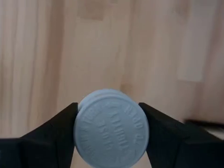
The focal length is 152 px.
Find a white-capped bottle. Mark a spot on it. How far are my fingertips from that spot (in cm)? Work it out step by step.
Where the fingertips would meet: at (110, 112), depth ≈ 11.0 cm
White-capped bottle: at (112, 128), depth ≈ 8.5 cm
Forward = object depth − fingertip depth = 8.5 − 11.0 = -2.5 cm
Right of the fingertips ≈ -0.1 cm
Down from the fingertips ≈ 0.5 cm
Distance = √(forward² + right² + down²) = √((-2.5)² + (-0.1)² + 0.5²) = 2.6 cm
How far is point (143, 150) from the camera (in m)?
0.085
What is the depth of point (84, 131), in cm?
8.5
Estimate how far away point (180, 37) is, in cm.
25.2
